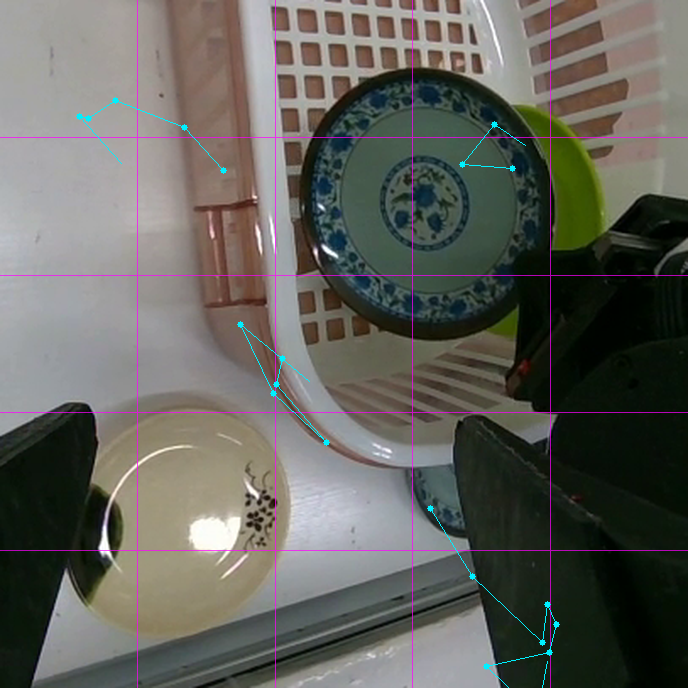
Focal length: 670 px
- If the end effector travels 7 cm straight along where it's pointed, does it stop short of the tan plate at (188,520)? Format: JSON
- {"answer": true}
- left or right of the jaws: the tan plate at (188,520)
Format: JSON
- {"answer": "left"}
